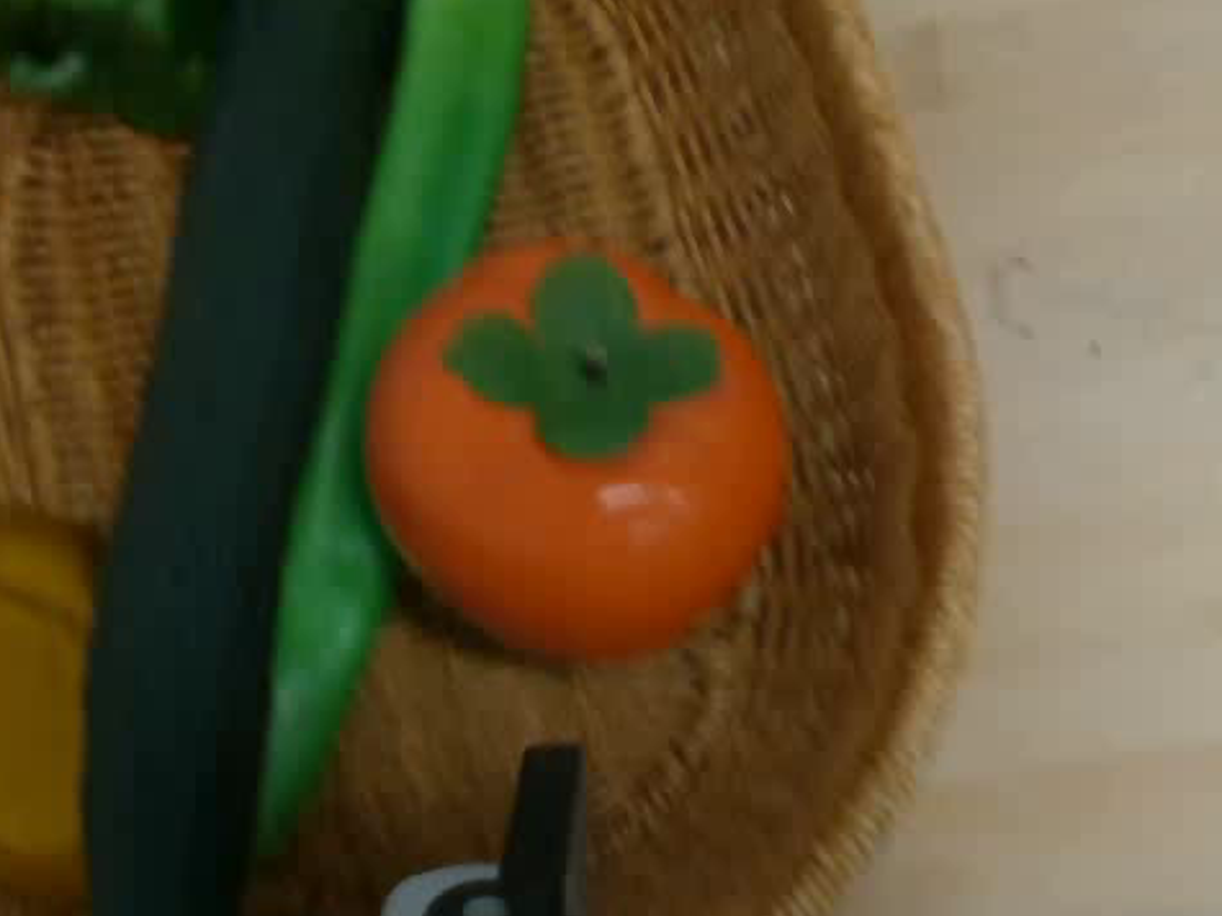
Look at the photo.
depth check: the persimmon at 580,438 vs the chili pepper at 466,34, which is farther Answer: chili pepper
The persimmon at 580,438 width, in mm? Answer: 86
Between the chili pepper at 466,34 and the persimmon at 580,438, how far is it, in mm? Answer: 127
